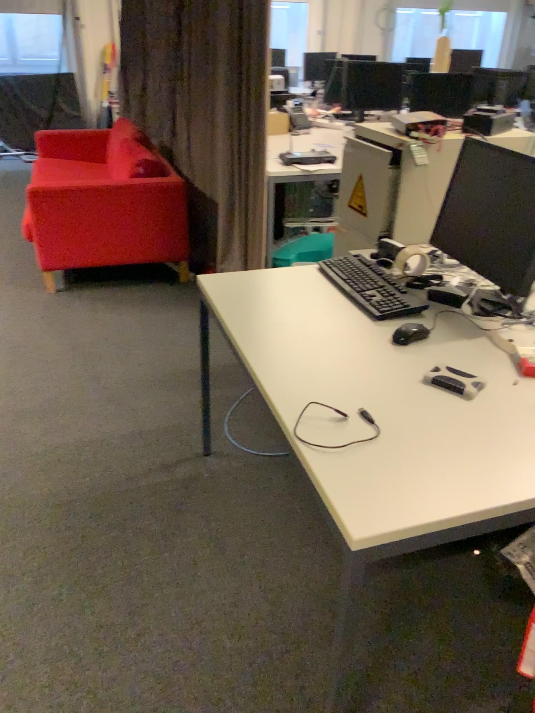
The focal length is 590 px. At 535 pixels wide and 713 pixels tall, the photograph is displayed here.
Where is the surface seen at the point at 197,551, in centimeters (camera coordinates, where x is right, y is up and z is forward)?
(-21, -63, 184)

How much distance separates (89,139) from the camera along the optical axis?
3.95 m

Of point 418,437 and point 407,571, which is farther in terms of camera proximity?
point 407,571

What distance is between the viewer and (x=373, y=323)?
1646 mm

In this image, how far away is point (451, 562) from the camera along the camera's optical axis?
1813 millimetres

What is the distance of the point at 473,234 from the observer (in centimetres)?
172

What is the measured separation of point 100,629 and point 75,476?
66cm

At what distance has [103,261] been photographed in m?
3.58

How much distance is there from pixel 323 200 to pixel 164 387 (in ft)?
6.86

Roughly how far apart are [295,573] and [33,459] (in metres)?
1.09

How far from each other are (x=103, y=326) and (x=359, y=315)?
1.91 meters

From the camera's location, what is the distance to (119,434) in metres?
2.36

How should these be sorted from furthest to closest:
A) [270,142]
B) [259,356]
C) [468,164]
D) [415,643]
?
[270,142] → [468,164] → [415,643] → [259,356]

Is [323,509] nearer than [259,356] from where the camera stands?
No

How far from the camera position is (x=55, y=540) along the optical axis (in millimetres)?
1863

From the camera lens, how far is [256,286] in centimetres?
185

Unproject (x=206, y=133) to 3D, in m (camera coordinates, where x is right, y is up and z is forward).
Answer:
(-0.34, 1.22, 3.36)

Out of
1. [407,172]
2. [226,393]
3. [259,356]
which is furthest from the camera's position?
[226,393]

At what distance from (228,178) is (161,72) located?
42.7 inches

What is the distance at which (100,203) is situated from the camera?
3445 millimetres

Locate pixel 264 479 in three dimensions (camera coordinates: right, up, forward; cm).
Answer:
(-1, -48, 217)

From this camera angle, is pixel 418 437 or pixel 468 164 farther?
pixel 468 164

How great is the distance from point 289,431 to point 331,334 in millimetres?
448
